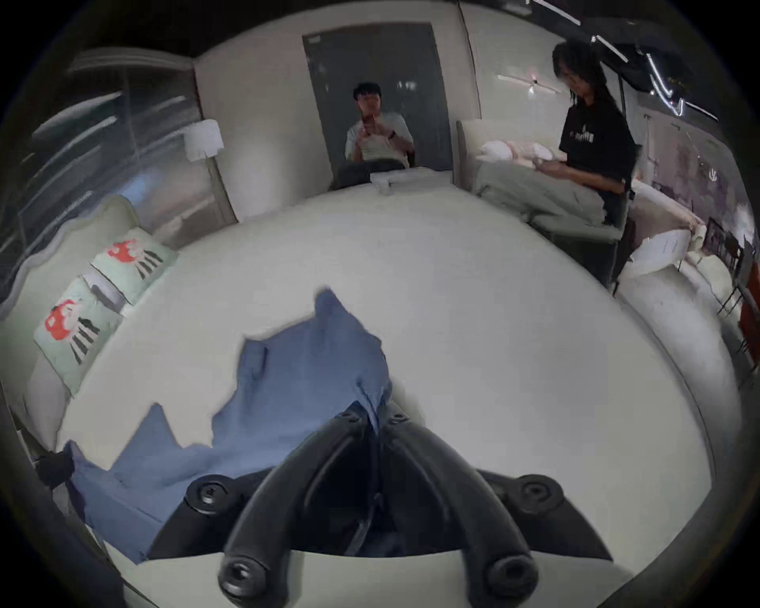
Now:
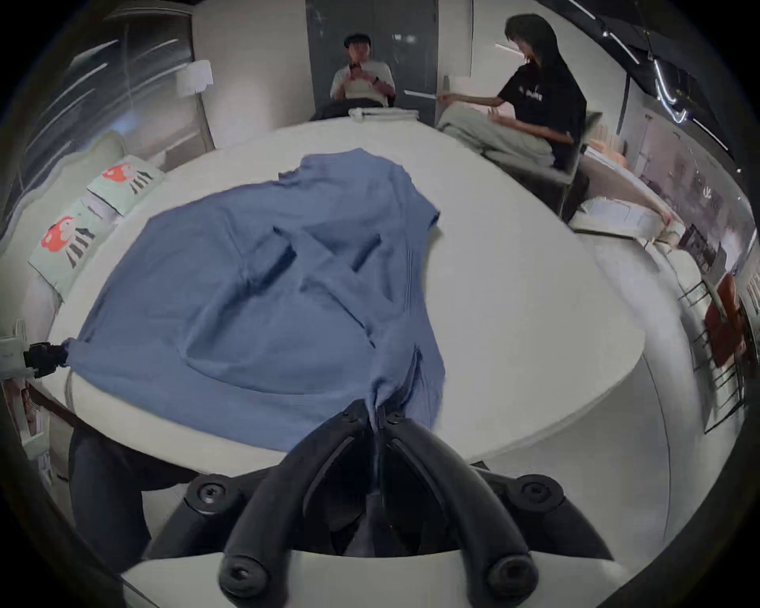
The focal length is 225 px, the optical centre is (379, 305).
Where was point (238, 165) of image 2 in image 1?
[241, 274]
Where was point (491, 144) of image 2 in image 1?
[539, 206]
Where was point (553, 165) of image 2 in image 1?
[605, 221]
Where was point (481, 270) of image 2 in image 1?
out of view
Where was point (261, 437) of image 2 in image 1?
out of view
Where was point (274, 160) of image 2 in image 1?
[284, 278]
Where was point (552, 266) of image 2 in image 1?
out of view
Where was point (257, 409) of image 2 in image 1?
out of view
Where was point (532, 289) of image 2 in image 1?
out of view
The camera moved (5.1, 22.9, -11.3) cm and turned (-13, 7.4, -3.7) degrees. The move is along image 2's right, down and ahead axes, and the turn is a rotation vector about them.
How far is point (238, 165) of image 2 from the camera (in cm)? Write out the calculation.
In image 1: (241, 274)
Lens distortion: too large to triangulate
Depth by eye: about 50.3 cm
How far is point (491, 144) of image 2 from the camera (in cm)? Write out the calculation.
In image 1: (539, 206)
Lens distortion: too large to triangulate
Depth by eye: about 73.6 cm
